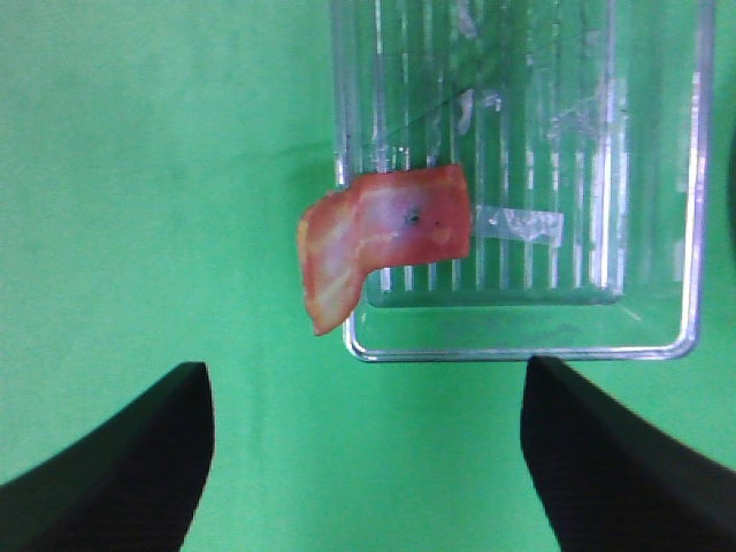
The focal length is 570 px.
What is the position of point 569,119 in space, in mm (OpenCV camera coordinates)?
(89, -57, 248)

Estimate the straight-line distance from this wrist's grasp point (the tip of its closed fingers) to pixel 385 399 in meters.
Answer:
0.158

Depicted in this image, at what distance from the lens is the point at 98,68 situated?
246 millimetres

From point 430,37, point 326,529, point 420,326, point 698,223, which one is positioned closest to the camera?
point 698,223

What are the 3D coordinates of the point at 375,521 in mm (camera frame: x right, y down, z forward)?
(5, 135, 285)

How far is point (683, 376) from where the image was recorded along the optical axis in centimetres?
27.0

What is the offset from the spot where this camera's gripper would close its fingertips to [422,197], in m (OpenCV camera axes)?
(0.025, -0.055, 0.129)

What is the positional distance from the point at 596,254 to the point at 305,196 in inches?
5.28

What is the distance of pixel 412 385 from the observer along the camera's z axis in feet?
0.892

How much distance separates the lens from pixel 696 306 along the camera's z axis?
0.212 meters

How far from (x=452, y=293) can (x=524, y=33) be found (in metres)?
0.117

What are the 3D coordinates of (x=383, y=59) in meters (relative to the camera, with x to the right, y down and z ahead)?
(0.008, -0.082, 0.244)

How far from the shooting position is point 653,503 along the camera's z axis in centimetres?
7.2

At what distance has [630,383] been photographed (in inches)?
10.65

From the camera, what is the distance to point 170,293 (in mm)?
264

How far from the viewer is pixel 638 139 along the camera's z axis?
0.803ft

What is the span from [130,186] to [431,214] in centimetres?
13.5

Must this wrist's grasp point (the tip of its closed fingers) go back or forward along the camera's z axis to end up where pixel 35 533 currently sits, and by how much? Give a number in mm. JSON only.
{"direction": "back", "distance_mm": 58}

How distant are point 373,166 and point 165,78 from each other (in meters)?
0.097

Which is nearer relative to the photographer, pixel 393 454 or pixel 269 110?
pixel 269 110

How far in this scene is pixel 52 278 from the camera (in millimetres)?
264

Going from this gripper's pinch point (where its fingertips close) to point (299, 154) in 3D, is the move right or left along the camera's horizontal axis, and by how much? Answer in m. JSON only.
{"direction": "left", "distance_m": 0.029}

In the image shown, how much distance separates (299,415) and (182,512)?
176 mm

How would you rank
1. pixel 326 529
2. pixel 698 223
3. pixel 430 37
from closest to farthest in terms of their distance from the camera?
pixel 698 223 < pixel 430 37 < pixel 326 529

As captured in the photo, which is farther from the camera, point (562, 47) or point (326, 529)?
point (326, 529)
